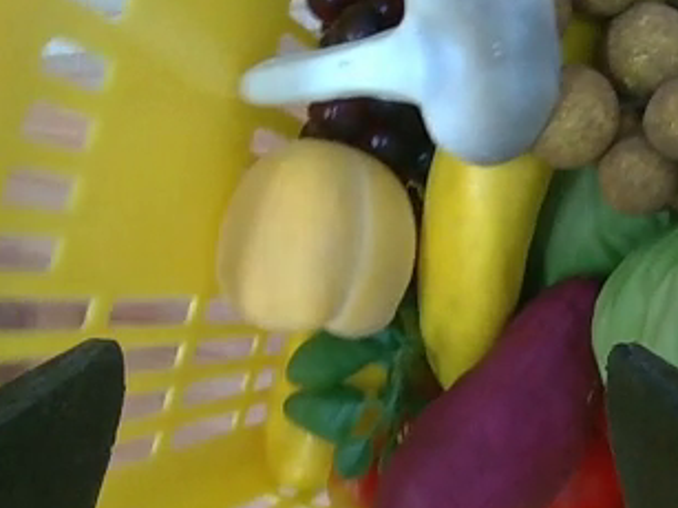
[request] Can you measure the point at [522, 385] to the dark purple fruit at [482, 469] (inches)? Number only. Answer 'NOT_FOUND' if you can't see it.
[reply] 1.1
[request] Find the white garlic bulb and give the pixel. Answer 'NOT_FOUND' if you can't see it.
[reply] [460, 38]
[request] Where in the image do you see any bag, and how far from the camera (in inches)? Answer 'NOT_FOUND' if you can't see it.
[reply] NOT_FOUND
